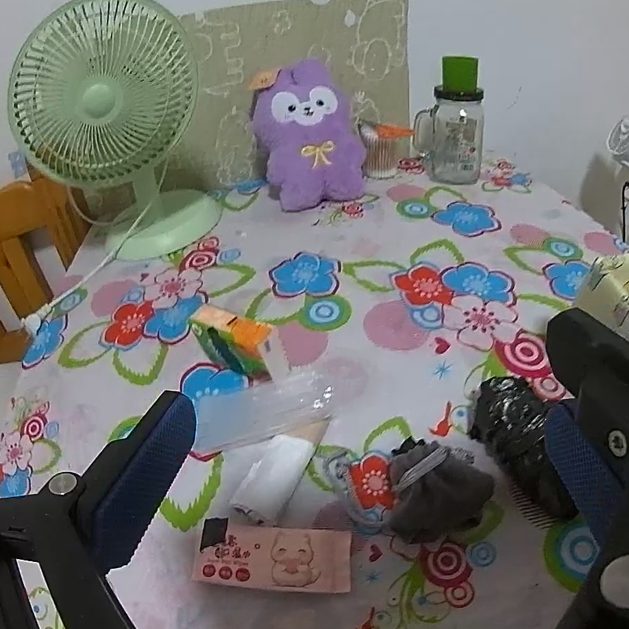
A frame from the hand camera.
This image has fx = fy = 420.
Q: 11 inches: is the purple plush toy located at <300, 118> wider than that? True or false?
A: false
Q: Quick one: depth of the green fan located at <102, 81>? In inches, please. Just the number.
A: 12.5
